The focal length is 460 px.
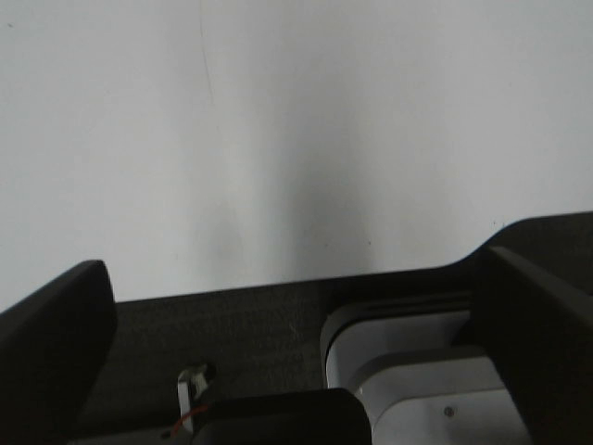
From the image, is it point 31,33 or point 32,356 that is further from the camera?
point 31,33

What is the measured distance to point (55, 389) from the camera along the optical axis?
0.310 feet

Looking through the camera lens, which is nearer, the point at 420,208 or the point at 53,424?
the point at 53,424

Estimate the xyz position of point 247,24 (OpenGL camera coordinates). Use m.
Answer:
(-0.029, 0.109, -0.282)

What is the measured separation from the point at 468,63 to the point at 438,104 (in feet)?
0.102

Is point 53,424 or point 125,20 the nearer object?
point 53,424

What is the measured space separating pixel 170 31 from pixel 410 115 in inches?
6.14

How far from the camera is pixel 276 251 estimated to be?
0.926ft

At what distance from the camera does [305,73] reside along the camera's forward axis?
0.930ft

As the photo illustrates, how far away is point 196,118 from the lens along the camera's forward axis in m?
0.282

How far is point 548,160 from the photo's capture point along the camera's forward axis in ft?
0.945

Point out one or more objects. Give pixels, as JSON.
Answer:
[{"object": "red wire", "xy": [186, 415]}, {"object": "screw", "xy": [447, 410]}]

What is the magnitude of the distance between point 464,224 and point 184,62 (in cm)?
20.0

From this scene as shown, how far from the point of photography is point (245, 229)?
0.925 feet

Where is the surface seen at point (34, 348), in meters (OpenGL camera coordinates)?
(-0.049, -0.028, -0.088)

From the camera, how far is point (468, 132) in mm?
286

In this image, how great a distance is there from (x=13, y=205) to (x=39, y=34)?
104mm

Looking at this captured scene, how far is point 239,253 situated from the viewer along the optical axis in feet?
0.924
